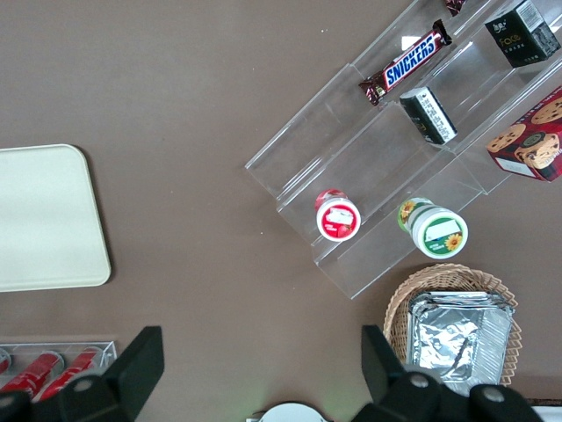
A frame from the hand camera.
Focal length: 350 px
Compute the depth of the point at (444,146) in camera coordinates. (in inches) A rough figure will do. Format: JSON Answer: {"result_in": 19}
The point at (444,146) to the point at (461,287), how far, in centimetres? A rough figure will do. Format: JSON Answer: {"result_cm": 28}
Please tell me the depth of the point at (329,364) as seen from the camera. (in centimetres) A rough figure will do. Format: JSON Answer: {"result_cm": 69}
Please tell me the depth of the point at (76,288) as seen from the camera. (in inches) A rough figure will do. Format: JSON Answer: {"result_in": 26}
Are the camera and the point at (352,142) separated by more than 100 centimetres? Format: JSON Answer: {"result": false}
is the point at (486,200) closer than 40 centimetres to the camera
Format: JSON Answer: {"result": false}
